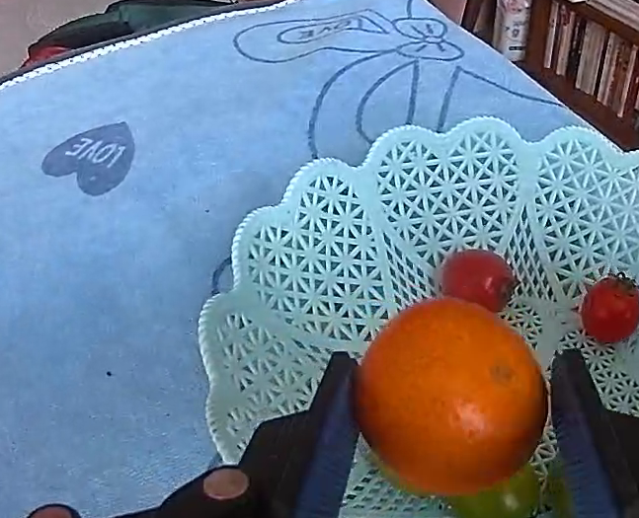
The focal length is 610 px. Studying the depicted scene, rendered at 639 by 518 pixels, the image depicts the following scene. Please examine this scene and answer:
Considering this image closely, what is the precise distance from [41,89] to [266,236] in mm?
315

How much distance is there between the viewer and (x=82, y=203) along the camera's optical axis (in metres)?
0.323

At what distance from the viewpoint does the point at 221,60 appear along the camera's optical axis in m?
0.420

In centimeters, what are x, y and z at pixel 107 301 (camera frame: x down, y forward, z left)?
(2.1, 27.3, 10.0)

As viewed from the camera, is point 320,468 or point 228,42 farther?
point 228,42

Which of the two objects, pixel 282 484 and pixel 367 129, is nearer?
pixel 282 484

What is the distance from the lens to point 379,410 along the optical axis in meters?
0.103

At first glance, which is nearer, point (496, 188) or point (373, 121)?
point (496, 188)

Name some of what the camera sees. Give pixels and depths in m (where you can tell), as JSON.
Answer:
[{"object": "pale green lattice basket", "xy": [363, 232], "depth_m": 0.248}, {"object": "green fruit", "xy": [498, 501]}, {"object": "light blue cloth", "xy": [17, 272], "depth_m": 0.290}, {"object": "large orange", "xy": [451, 396], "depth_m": 0.097}]

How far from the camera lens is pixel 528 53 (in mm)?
1850

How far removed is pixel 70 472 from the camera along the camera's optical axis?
215 mm

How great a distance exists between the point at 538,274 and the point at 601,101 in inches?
64.08

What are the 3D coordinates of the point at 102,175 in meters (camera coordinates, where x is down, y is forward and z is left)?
(-0.046, 0.338, 0.128)

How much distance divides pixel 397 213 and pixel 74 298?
6.22 inches

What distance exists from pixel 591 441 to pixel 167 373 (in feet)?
0.628

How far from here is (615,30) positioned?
1416 millimetres

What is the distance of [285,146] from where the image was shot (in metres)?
0.334

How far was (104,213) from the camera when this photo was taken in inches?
12.37
